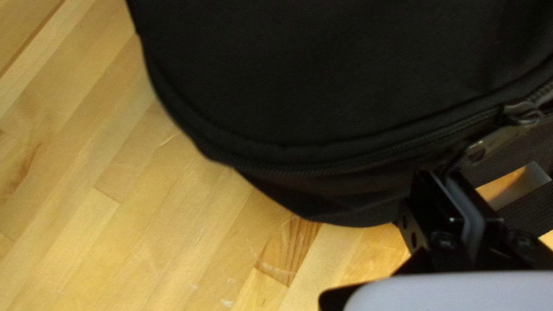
[request] How far does point (104, 210) lie from the point of view of this shot? Reply in plain English.
[reply] The distance between the camera and point (104, 210) comes out to 272 mm.
[request] Of point (51, 197) and point (225, 310), is the latter farther from the camera? Write 1 for yes and 0 for no.
[reply] 0
[request] Could you estimate how far point (61, 186) is from the camera? Reply in plain English.
[reply] The estimated depth of point (61, 186) from the camera is 284 mm.
[request] Say how far point (114, 73) is from point (143, 271). Reply in plain English.
[reply] Point (143, 271) lies at a distance from point (114, 73) of about 170 mm.
[request] How far into the scene is point (336, 158), counting from the camera? Reply in plain English.
[reply] From the viewpoint of this photo, point (336, 158) is 134 mm away.
[request] Quick one: depth of point (114, 73)? Reply in plain English.
[reply] Point (114, 73) appears at a camera distance of 315 mm.
